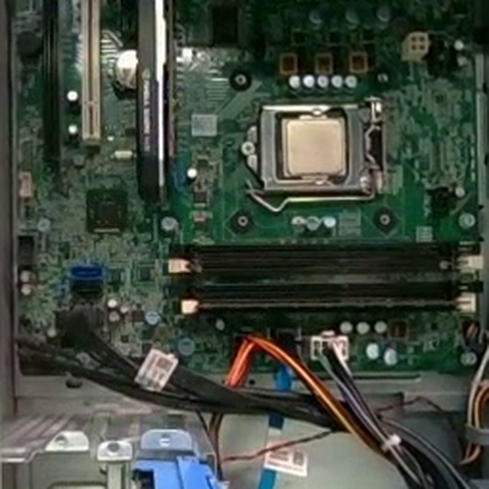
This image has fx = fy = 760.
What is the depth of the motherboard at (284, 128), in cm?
40.0
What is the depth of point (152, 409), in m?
0.383
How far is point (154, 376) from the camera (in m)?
0.331
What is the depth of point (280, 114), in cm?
39.5
